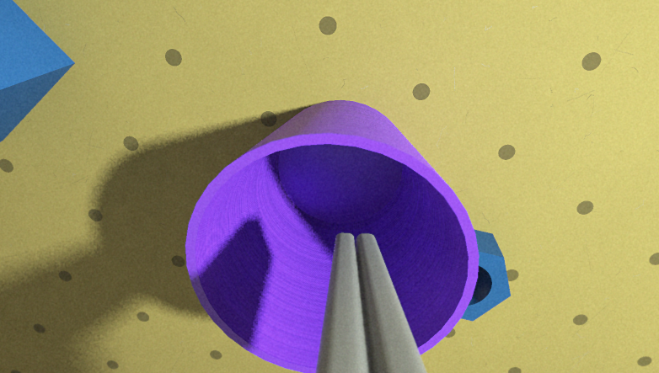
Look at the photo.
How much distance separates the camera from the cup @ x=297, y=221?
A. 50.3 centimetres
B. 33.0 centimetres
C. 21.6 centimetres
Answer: C
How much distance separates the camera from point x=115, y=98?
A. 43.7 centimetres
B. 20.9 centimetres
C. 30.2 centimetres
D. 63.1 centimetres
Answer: B
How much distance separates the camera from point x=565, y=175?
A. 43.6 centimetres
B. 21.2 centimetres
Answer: B
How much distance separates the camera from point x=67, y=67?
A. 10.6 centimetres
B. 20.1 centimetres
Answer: B
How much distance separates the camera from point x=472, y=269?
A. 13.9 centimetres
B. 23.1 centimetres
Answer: A
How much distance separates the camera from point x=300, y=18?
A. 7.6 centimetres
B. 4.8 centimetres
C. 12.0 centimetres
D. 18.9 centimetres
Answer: D
